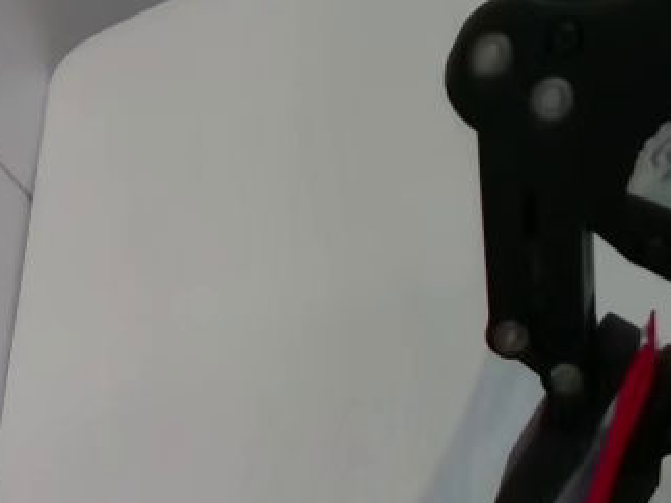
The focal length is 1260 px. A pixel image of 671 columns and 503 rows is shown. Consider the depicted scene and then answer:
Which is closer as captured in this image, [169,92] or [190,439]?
[190,439]

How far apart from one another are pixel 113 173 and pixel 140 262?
0.238ft

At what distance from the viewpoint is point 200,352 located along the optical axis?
53.0 cm

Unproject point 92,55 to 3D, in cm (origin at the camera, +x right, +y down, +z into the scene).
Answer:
(-13.6, -11.0, 71.4)

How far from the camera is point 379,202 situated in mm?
533

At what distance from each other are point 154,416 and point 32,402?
7.4 centimetres

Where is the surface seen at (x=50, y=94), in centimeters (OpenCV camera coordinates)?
(-15.9, -8.8, 70.7)

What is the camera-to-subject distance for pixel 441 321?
0.480 metres

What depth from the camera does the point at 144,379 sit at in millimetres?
536

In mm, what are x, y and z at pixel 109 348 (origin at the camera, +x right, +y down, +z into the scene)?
(-101, 43, 557)

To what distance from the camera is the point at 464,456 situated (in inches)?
17.29

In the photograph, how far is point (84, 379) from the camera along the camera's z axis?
0.553m

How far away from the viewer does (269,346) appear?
514 mm

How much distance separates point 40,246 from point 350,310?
19.9 centimetres

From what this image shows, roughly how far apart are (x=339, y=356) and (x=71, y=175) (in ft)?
0.739

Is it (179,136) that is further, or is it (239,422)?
(179,136)

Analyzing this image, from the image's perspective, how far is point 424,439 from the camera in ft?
1.479

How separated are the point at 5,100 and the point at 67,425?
0.192m

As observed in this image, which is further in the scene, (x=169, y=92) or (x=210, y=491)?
(x=169, y=92)

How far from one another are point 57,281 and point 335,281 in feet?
0.522

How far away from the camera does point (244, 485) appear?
47.6 centimetres
